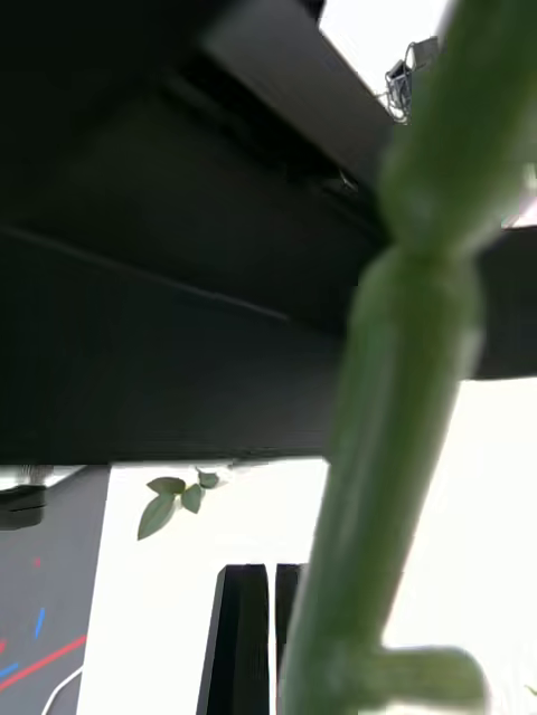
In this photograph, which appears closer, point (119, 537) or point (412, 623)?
point (412, 623)

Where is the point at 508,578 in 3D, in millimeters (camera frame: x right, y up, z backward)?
(196, -175, -347)

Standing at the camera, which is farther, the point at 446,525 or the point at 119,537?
the point at 119,537

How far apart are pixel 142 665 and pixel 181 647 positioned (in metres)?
0.04

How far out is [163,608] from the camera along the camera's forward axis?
0.48m

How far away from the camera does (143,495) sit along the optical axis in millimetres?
689

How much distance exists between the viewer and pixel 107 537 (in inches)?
25.18

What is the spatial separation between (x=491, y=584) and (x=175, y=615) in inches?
12.40

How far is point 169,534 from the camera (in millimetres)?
581

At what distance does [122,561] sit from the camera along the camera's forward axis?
57.8 centimetres

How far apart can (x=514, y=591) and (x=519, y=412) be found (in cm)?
21.0

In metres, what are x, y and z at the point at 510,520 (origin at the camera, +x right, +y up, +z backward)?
(0.220, -0.143, -0.386)

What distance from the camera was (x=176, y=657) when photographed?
0.42m

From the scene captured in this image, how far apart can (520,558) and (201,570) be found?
1.075 ft

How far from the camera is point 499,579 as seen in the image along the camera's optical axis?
0.35 metres

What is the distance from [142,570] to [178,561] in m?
0.05

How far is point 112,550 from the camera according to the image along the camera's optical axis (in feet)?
2.00

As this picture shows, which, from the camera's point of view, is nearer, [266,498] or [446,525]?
[446,525]

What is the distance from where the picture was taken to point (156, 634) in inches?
17.98

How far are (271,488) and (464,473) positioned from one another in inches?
9.20

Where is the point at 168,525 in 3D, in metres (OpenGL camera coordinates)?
(-0.129, -0.228, -0.598)
